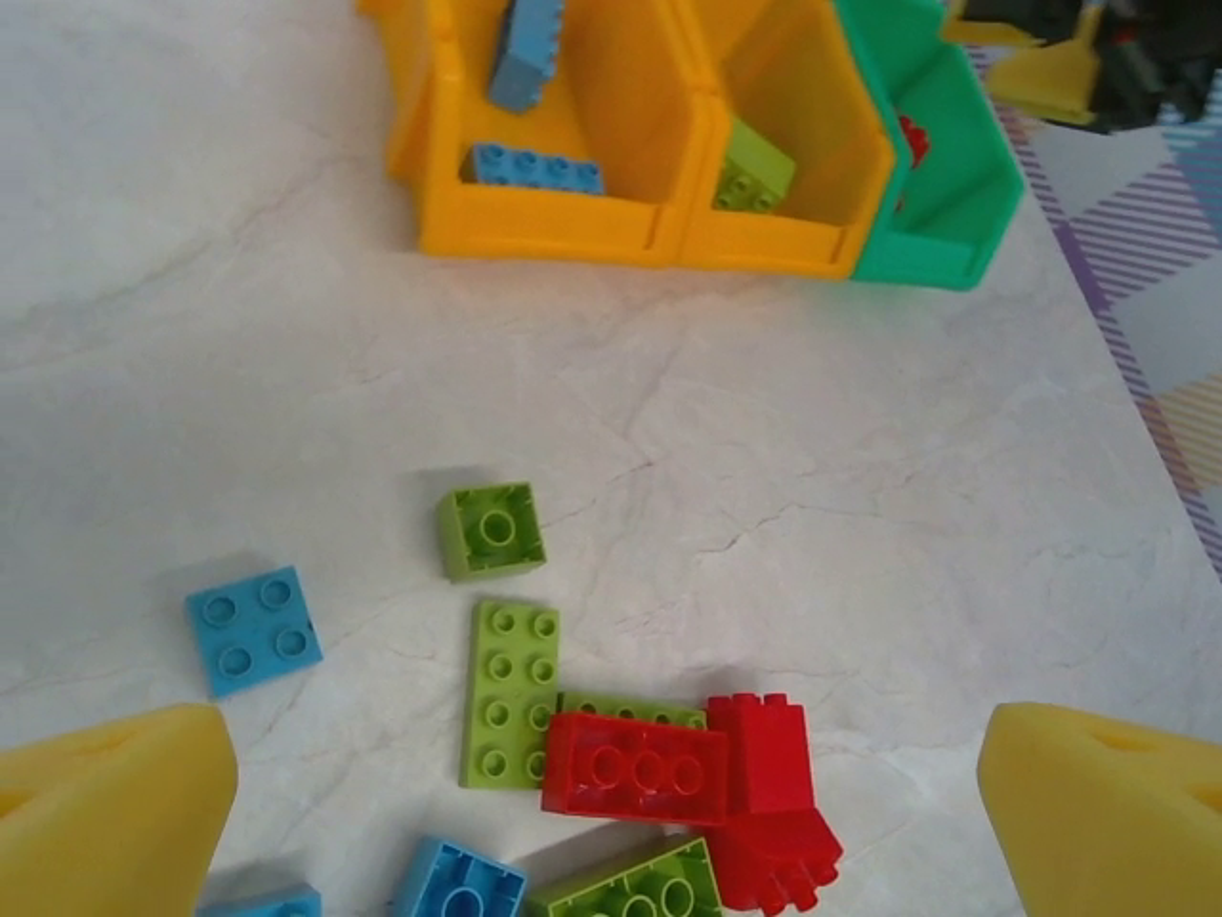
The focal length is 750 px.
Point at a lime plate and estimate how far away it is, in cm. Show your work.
Pixel: (512, 690)
Opposite edges: (505, 789), (519, 600)
Size in the image = √((519 - 505)² + (789 - 600)²) = 190 px
True size ≈ 6.4 cm
Distance from the camera = focal length × true size / size in the image = 750 × 6.4 / 190 = 25.3 cm
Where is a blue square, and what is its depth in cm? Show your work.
Pixel: (252, 629)
Opposite edges: (237, 581), (268, 679)
Size in the image = √((268 - 237)² + (679 - 581)²) = 103 px
True size ≈ 3.1 cm
Distance from the camera = focal length × true size / size in the image = 750 × 3.1 / 103 = 22.6 cm
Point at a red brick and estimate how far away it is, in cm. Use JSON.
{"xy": [636, 767], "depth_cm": 26.0}
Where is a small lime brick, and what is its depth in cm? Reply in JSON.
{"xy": [491, 530], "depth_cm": 27.9}
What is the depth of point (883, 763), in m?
0.35
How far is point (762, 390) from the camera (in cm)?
39.2
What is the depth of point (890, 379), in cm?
44.8
